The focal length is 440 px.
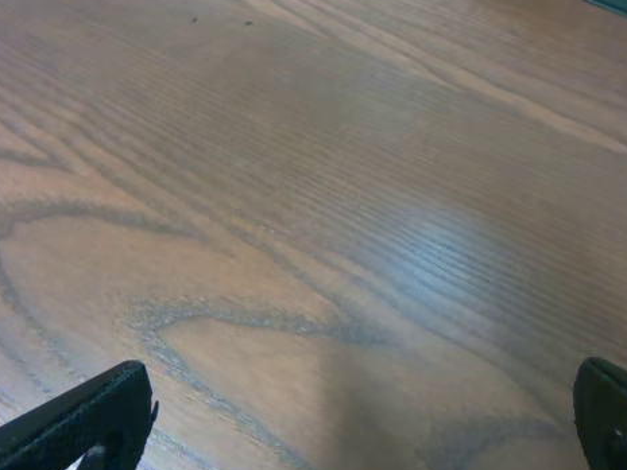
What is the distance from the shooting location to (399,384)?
185 mm

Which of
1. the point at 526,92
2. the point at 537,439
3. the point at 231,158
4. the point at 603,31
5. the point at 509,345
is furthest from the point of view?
the point at 603,31

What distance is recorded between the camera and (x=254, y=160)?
250 millimetres

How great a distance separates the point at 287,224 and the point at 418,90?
135 millimetres

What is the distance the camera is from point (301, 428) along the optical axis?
0.579 feet

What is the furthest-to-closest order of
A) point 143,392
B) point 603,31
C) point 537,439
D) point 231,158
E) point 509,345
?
point 603,31 → point 231,158 → point 509,345 → point 537,439 → point 143,392

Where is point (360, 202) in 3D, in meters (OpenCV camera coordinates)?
(0.026, -0.017, 0.236)

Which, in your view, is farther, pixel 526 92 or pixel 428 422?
pixel 526 92

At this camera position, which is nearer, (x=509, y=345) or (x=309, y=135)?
(x=509, y=345)

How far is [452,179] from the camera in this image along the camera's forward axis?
24.5cm

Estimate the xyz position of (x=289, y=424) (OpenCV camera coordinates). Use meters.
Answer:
(-0.009, 0.076, 0.178)

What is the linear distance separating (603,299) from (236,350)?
0.589 ft

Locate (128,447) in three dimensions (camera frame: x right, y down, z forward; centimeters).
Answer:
(-3.8, 4.4, 9.4)

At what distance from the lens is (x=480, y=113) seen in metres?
0.274

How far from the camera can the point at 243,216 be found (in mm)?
231

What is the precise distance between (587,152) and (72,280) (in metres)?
0.294

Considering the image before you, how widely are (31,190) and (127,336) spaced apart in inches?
3.96

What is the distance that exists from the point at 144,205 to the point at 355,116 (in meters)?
0.132

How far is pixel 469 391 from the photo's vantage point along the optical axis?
0.601 ft

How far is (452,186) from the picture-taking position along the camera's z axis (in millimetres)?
243

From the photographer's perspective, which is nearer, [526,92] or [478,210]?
[478,210]

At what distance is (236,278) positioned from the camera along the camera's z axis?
0.212 metres

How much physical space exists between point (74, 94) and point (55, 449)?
0.832 ft
